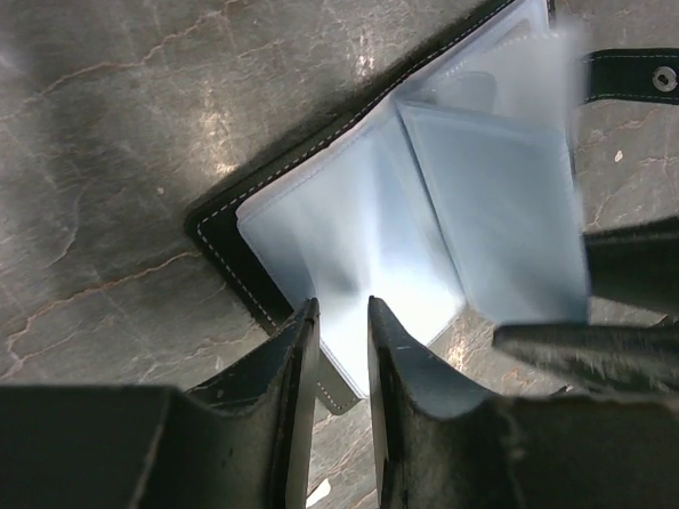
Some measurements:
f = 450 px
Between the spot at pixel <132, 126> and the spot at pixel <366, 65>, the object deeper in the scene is the spot at pixel <366, 65>.
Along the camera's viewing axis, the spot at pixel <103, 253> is 12 cm out.
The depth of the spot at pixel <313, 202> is 13 cm.
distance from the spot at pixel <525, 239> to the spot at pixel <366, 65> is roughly 7 cm
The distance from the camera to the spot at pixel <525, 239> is 13 cm.
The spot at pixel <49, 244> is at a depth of 11 cm.
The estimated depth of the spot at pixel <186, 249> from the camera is 13 cm.
